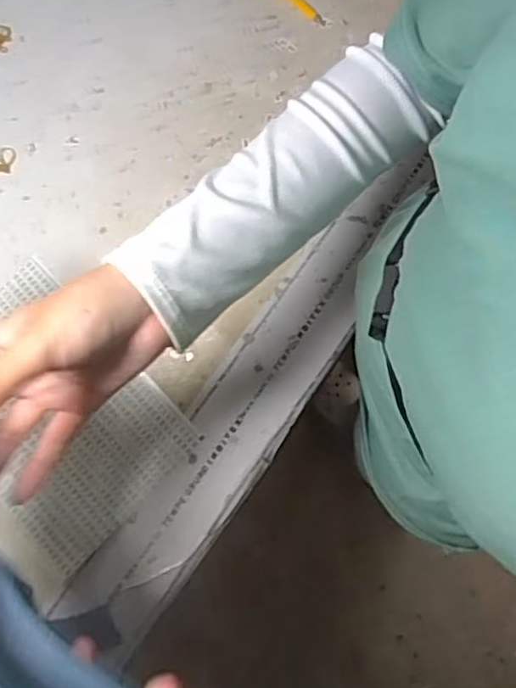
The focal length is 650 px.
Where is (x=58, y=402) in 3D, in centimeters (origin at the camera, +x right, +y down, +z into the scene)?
(-10.1, 2.6, 34.6)

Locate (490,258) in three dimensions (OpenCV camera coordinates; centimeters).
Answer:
(8.8, -3.4, 24.0)

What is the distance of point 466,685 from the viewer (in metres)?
1.33

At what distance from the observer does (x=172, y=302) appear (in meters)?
0.32

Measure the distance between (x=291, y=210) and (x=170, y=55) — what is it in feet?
0.97

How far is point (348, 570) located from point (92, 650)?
114.7cm

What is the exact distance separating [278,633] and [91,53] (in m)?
1.12

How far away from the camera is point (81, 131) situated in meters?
0.55

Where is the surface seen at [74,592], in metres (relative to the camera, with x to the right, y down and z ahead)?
(-0.128, 0.168, 0.504)

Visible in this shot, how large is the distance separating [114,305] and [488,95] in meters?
0.19

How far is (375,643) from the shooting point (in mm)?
1347

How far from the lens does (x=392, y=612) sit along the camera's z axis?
1349 mm

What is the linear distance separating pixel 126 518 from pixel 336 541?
92.1 cm

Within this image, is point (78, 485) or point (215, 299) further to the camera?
point (78, 485)

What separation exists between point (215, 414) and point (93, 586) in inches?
5.69

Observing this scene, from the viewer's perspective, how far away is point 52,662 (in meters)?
0.27

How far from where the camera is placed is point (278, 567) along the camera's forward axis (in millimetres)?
1348

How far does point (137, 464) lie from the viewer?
20.52 inches

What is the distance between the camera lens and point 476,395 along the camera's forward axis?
252 millimetres
